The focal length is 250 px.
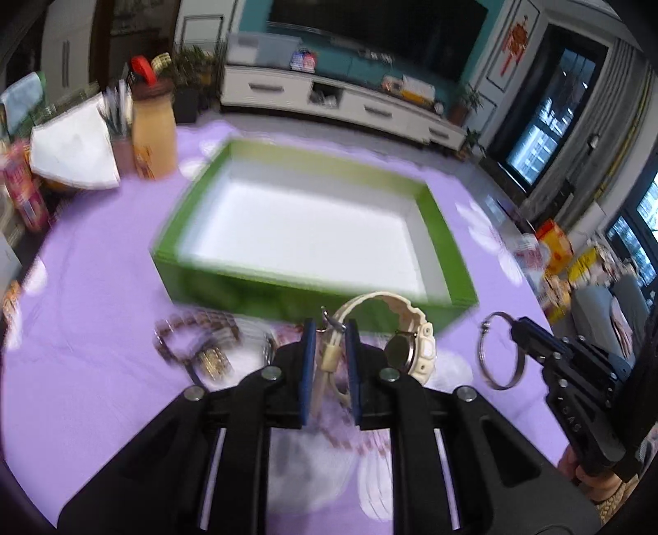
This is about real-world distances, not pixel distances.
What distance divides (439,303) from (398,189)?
0.668 ft

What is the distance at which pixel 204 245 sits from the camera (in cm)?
24.7

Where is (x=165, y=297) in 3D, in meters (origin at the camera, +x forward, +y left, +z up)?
(0.199, 0.153, -0.034)

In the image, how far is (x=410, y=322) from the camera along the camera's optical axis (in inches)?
5.08

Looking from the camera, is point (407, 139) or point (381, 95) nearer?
point (381, 95)

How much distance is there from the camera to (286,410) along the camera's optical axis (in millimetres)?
63

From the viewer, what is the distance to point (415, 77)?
1.66 meters

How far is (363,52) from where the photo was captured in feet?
4.85

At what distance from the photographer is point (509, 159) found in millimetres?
2311

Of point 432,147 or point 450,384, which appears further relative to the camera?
point 432,147

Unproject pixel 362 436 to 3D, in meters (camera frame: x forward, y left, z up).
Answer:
(0.172, -0.028, -0.146)

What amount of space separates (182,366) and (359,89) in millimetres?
1883

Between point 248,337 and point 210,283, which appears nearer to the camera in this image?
point 210,283

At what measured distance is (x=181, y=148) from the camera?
0.36 meters

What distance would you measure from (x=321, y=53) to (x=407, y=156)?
3.547ft

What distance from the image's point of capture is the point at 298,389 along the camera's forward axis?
7.1 cm

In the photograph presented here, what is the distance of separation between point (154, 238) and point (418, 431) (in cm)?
29.2
